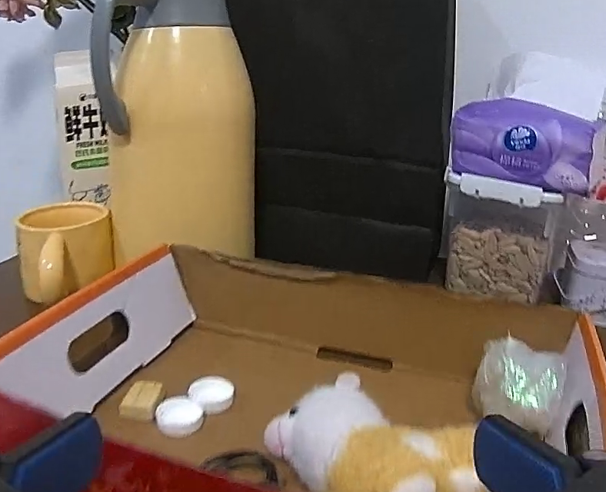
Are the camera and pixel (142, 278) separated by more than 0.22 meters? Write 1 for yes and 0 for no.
1

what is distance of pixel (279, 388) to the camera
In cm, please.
It's about 39.5 centimeters away.

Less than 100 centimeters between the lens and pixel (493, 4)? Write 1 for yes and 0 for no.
1

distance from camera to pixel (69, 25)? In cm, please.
That's 76.4 centimeters.

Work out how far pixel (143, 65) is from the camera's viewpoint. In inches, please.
Roughly 18.1 inches.

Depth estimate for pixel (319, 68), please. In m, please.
0.562 meters.

